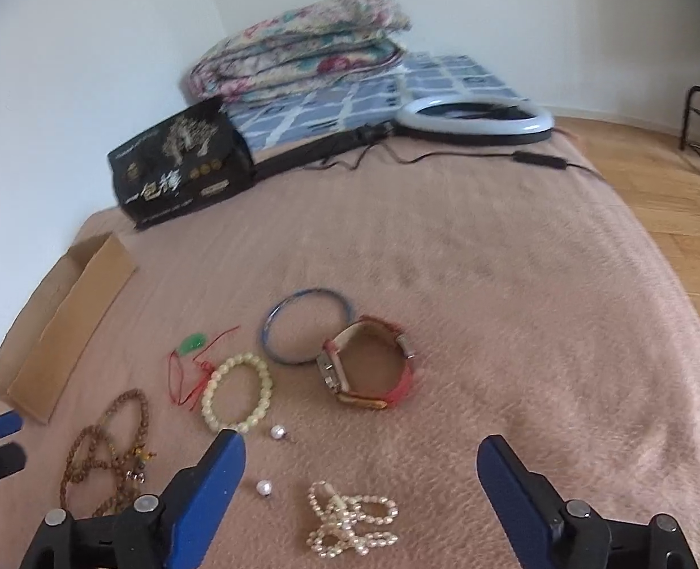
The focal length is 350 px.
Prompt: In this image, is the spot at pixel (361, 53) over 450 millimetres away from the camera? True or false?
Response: true

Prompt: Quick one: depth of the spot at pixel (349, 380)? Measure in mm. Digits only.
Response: 214

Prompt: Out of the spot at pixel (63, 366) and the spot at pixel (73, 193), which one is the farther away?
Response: spot at pixel (73, 193)

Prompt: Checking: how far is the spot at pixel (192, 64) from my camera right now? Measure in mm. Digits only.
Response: 1059

